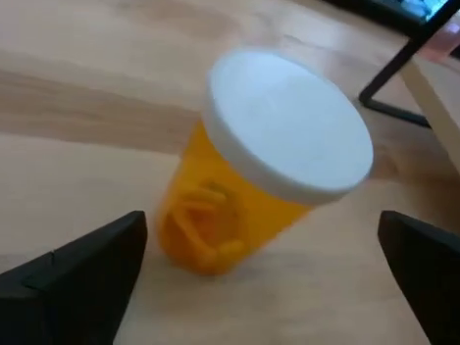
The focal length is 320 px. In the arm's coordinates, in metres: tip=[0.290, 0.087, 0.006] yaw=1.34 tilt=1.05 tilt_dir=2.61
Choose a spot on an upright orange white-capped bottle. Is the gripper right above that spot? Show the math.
Upright orange white-capped bottle: at (254, 173)
Going straight down, the gripper lands at: (262, 226)
Error right in the image ≈ -0.025 m
Error up in the image ≈ -0.009 m (measured parallel to the ground, though from here the point appears above the landing spot)
Image right, in the arm's axes = (cos(yaw), sin(yaw)) = (cos(1.34), sin(1.34)) = (0.229, 0.973)
Image up, in the arm's axes = (-sin(yaw), cos(yaw)) = (-0.973, 0.229)
Move = error right × image right + error up × image up = -0.025 × (0.229, 0.973) + (-0.009) × (-0.973, 0.229) = (0.003, -0.026) m
New position = tip + move = (0.290, 0.087) + (0.003, -0.026) = (0.293, 0.061) m
Length of the move = √(0.003² + (-0.026)²) = 0.026 m
Lined up (within 0.02 m)? 0.026 ≥ 0.02, so no
